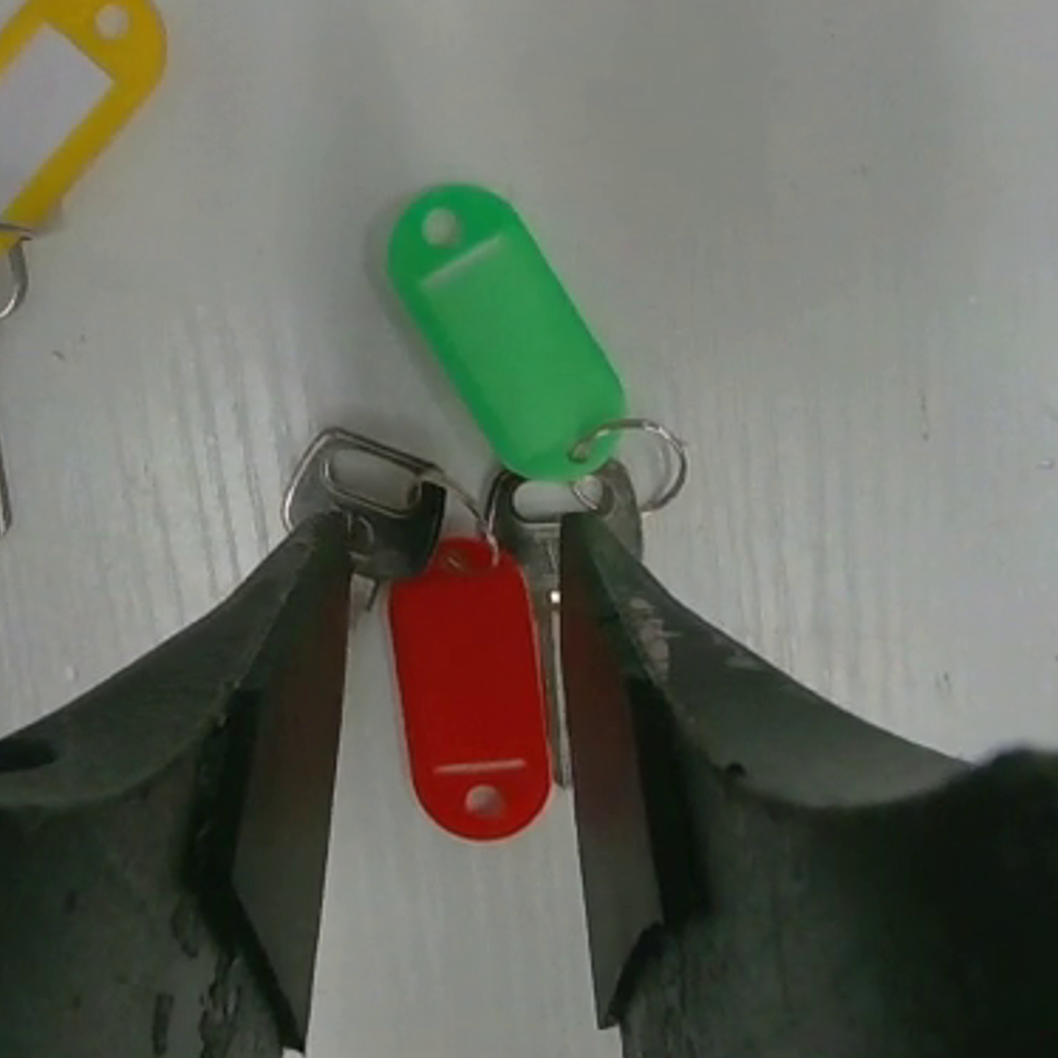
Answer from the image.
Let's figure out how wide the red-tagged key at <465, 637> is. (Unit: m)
around 0.022 meters
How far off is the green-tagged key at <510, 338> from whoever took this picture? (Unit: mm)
around 166 millimeters
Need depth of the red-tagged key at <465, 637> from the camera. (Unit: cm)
around 17.1 centimeters
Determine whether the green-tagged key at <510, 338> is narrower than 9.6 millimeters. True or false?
false
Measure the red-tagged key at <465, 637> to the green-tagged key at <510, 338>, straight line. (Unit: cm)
around 4.7 centimeters
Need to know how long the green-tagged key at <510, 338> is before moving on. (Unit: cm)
around 4.9 centimeters
